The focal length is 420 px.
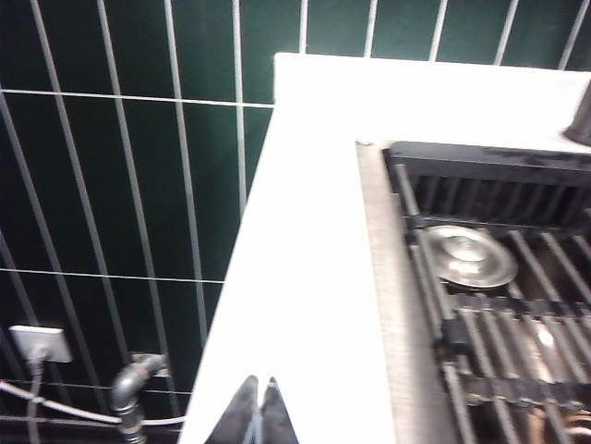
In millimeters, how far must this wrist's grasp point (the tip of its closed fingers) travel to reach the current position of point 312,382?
104

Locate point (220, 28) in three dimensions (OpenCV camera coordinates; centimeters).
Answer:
(-9.6, -22.5, 48.7)

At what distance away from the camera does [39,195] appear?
2.035 ft

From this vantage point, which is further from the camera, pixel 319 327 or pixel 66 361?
pixel 66 361

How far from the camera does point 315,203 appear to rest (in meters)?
0.324

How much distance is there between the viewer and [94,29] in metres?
0.492

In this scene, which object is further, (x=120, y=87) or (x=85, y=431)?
(x=85, y=431)

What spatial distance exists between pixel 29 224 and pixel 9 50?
0.263 metres

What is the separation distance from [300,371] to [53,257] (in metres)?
0.635

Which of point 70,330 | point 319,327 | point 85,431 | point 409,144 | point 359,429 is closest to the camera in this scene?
point 359,429

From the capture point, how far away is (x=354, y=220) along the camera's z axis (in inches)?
12.09

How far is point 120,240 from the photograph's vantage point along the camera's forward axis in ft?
2.161

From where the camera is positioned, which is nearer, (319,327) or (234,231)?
(319,327)

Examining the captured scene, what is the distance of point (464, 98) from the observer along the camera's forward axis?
20.16 inches

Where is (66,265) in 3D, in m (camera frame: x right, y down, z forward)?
(-0.391, 0.070, 0.693)

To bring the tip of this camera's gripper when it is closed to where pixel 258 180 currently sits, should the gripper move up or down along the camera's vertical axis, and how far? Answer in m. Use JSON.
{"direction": "up", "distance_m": 0.074}

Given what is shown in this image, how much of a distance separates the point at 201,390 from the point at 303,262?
0.103m

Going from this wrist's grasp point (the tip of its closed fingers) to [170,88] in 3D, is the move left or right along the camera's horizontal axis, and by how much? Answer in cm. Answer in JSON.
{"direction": "left", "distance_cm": 15.7}

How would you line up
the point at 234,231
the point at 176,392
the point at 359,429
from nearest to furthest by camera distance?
1. the point at 359,429
2. the point at 234,231
3. the point at 176,392

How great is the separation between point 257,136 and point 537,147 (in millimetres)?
330

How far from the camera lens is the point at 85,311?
0.751 meters

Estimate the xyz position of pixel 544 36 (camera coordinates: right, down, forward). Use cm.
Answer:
(27.6, -21.3, 48.1)

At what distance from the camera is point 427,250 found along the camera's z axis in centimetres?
29.4

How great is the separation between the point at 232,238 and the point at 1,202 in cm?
34.7

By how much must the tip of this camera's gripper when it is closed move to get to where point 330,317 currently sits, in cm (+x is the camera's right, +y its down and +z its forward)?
(2.4, 1.3, 13.1)

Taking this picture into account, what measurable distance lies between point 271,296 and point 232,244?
1.406 feet

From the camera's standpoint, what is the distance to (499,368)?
0.964ft
